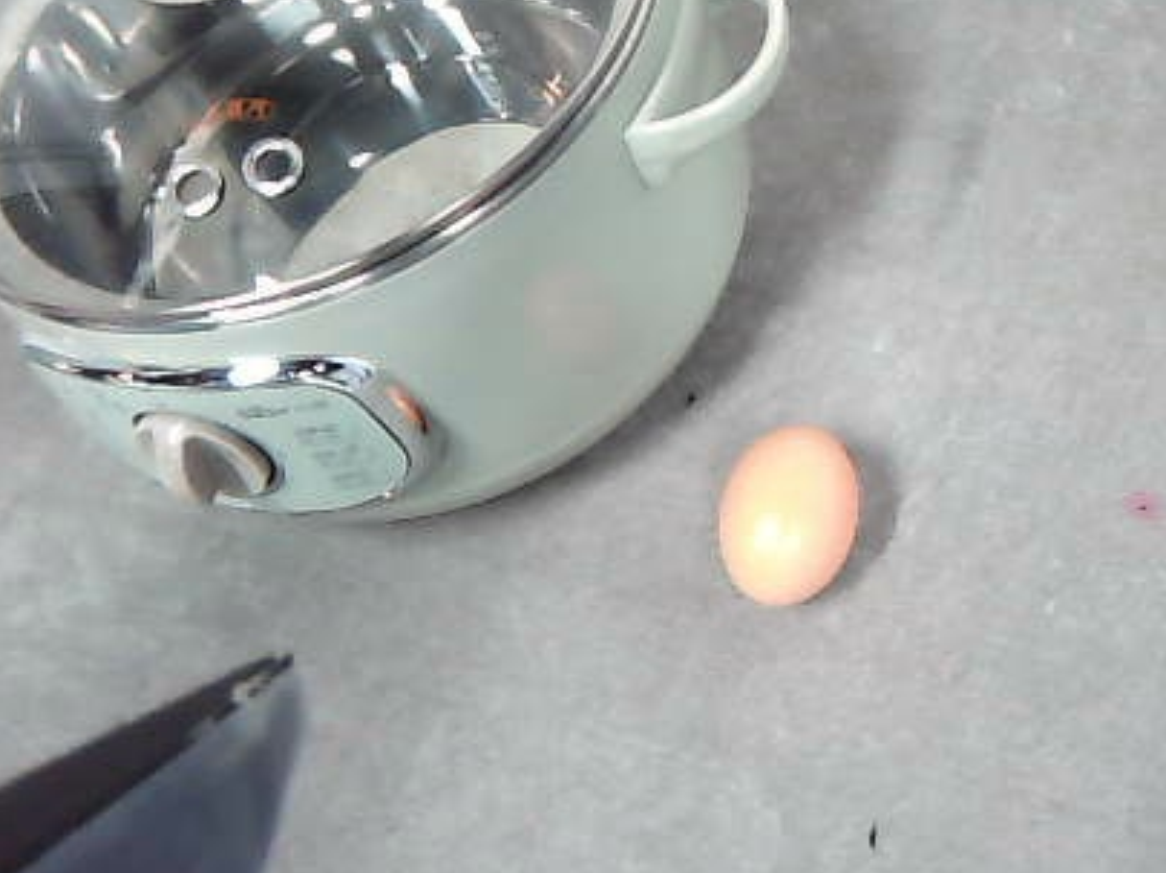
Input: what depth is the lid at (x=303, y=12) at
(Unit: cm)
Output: approx. 46.1 cm
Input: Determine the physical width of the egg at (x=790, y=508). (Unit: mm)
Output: approx. 42 mm
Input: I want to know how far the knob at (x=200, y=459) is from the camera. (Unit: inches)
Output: approx. 14.4 in
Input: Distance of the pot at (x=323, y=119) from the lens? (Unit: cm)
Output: approx. 48.4 cm
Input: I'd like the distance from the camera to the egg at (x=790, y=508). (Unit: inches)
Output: approx. 15.3 in
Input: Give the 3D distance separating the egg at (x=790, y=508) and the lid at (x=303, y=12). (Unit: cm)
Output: approx. 25.3 cm
